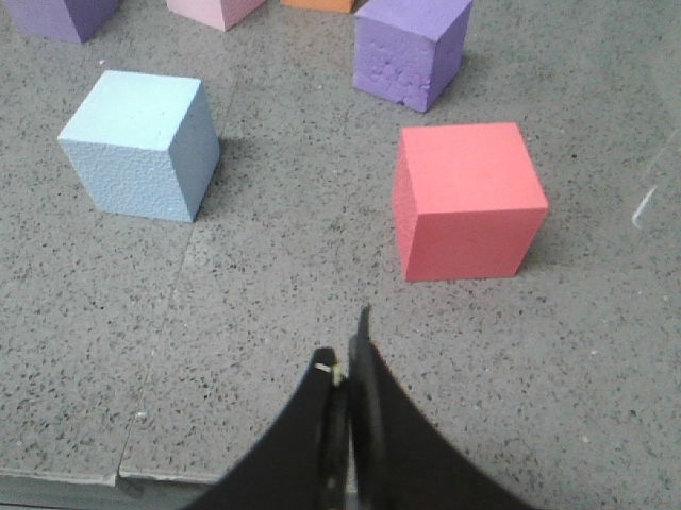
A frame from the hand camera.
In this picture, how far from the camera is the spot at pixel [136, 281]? Roughly 11.4 in
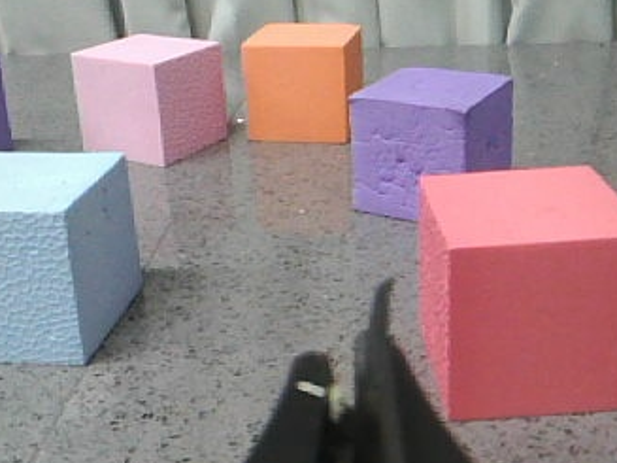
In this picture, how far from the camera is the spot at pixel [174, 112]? Roughly 20.4 in
